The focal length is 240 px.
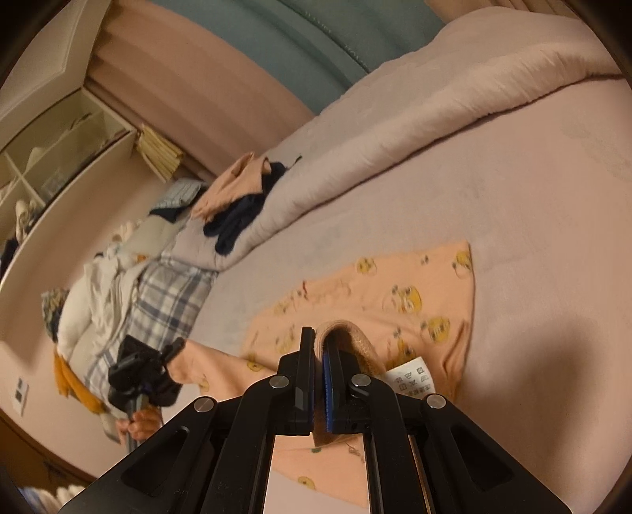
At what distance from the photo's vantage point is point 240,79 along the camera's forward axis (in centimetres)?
77.1

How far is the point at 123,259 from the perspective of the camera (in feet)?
2.610

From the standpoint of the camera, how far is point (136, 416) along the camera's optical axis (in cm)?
21.5

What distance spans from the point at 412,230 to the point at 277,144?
98.9 centimetres

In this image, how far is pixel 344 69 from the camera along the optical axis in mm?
706

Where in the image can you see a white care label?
(412,378)

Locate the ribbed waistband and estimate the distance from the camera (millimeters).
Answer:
(355,340), 112 millimeters

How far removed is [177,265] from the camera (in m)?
0.798

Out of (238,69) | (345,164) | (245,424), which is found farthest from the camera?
(238,69)

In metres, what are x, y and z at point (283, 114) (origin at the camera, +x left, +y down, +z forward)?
(0.140, -0.676, 0.896)

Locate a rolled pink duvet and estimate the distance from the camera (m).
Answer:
[414,119], 0.277 m

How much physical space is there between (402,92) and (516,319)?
0.458 m

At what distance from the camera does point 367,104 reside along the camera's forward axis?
49.3 centimetres

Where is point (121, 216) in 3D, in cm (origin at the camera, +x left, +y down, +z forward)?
(104.1, -28.7, 97.6)

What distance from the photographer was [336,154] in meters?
0.398

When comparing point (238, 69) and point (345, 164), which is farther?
point (238, 69)

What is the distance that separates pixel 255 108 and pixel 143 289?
872 millimetres

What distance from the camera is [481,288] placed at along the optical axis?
0.143 meters

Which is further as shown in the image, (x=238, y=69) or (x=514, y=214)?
(x=238, y=69)

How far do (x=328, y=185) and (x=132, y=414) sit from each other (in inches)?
19.25
